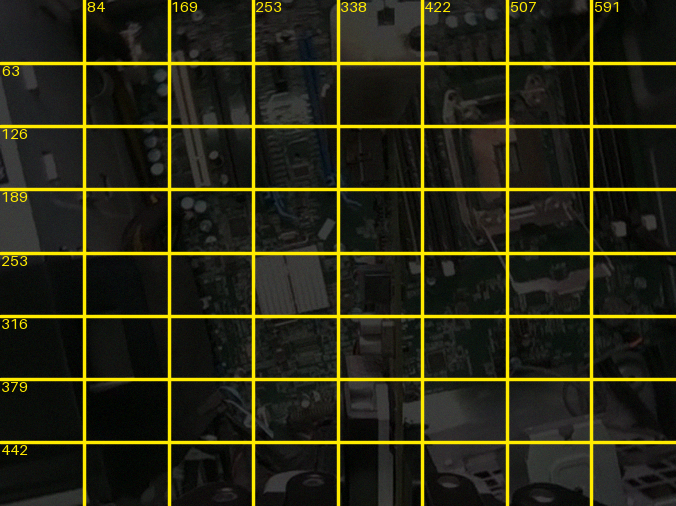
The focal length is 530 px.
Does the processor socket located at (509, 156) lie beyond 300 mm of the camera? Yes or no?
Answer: yes
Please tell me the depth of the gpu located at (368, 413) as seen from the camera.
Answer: 133 mm
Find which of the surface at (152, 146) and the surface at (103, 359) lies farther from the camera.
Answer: the surface at (152, 146)
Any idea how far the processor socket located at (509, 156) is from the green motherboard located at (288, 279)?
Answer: 167 mm
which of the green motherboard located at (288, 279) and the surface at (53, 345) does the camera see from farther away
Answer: the green motherboard located at (288, 279)
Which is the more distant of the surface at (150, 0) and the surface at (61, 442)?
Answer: the surface at (150, 0)
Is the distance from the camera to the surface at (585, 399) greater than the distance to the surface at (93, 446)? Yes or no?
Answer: yes
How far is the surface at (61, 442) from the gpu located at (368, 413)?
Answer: 138 mm
